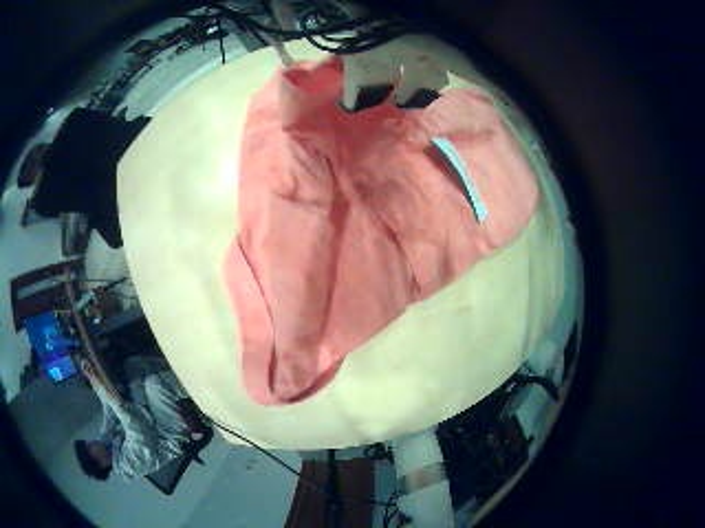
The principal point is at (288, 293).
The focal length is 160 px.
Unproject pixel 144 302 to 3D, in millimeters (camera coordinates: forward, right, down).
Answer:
(256, -279, 19)

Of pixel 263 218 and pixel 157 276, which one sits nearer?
pixel 263 218

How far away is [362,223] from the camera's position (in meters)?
0.112

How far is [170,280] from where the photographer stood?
0.221 m

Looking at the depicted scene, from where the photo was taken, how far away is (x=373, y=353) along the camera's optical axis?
173 mm

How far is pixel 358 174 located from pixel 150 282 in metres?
0.332

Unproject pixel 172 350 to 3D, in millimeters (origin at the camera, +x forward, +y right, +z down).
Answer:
(263, -219, 111)

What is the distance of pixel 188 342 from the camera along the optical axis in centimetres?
24.3

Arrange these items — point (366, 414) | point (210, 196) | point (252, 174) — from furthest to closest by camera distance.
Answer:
1. point (366, 414)
2. point (210, 196)
3. point (252, 174)

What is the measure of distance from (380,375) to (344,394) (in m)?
0.056

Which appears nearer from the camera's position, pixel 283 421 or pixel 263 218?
pixel 263 218

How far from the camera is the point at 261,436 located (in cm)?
27.1

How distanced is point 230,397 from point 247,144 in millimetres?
371

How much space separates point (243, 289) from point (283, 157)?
5.60 inches

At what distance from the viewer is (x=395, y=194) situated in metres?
0.107

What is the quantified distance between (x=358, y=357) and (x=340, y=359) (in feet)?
0.259

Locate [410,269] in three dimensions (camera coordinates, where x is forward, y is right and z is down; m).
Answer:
(0.118, 0.103, -0.020)

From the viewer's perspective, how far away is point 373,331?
118 mm

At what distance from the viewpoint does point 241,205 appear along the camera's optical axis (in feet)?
0.518

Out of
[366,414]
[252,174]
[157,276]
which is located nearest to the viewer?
[252,174]

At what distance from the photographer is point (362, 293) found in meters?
0.111

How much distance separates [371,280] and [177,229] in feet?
0.807

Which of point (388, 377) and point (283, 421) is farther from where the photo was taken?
point (283, 421)
